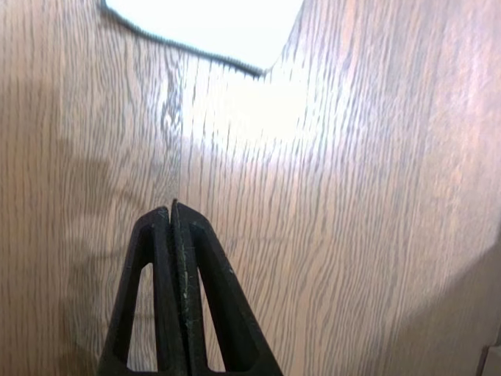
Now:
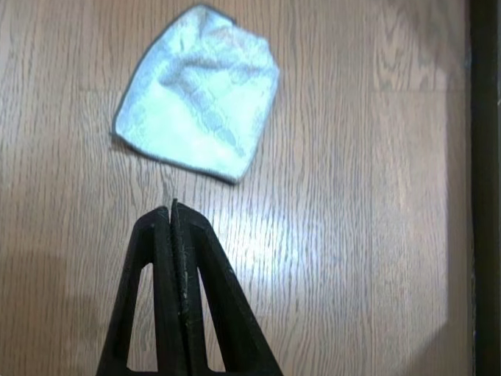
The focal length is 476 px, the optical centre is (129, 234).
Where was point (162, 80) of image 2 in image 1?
out of view
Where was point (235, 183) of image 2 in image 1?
[261, 74]
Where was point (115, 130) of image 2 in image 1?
[104, 1]
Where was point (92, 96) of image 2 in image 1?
out of view
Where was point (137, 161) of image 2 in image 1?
[134, 43]
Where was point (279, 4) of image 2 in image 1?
out of view
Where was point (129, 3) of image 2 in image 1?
out of view
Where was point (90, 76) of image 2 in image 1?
out of view
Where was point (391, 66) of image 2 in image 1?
out of view
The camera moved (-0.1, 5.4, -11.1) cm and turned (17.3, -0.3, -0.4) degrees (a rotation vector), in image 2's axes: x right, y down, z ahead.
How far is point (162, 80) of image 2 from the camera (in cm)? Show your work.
Same point in image 1: out of view, so can't triangulate
Depth ≈ 60.1 cm
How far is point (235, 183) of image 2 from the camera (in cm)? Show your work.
Same point in image 1: (261, 74)
Lens distortion: small
Corrected for the turn = (261, 74) rotated by (-17.3, 0.3, 0.4) degrees = (257, 224)
Shift in y = 224 − 183 = 41 px
Pixels from centre = 224 − 234 = -10 px
Depth = (focal length × move down − pixels from centre × move ahead) ÷ shift = (476 × 5.4 − (-10) × (-11.1)) ÷ 41 = (2570.4 − 111) ÷ 41 = 2459.4 ÷ 41 = 60.0 cm
